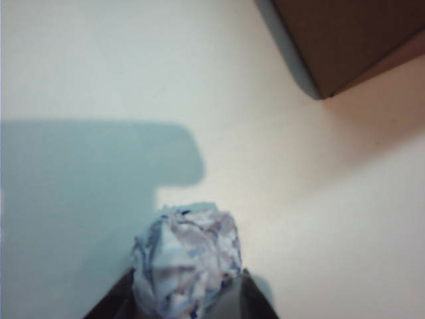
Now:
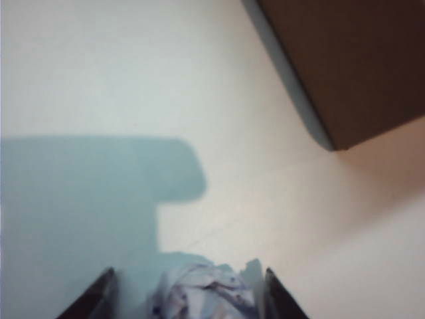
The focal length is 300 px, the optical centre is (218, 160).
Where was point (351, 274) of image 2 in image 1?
[336, 215]
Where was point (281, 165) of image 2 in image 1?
[269, 114]
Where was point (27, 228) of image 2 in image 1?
[26, 174]
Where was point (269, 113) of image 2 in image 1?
[257, 64]
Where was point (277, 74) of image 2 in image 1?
[265, 25]
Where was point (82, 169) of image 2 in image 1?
[77, 118]
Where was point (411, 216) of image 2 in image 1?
[395, 162]
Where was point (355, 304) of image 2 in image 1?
[339, 243]
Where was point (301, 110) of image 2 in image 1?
[289, 61]
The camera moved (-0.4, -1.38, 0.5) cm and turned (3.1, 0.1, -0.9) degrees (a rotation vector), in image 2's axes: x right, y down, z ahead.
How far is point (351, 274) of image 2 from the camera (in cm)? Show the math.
Match in image 1: (336, 215)
Lens distortion: small
Corrected for the turn = (336, 215) rotated by (-3.1, -0.1, 0.9) degrees = (336, 234)
Disparity in y = 234 - 274 = -40 px
Pixels from centre = 234 - 160 = 74 px
Depth = (focal length * move down - pixels from centre * move ahead) / disparity = (300 * (-1.38) - 74 * 0.5) / (-40) = (-414 - 37) / (-40) = -451 / (-40) = 11.3 cm
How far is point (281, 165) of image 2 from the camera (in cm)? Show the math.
Match in image 1: (269, 114)
Lens distortion: small
Corrected for the turn = (269, 114) rotated by (-3.1, -0.1, 0.9) degrees = (269, 131)
Disparity in y = 131 - 165 = -34 px
Pixels from centre = 131 - 160 = -29 px
Depth = (focal length * move down - pixels from centre * move ahead) / disparity = (300 * (-1.38) - (-29) * 0.5) / (-34) = (-414 - (-14.5)) / (-34) = -399.5 / (-34) = 11.8 cm
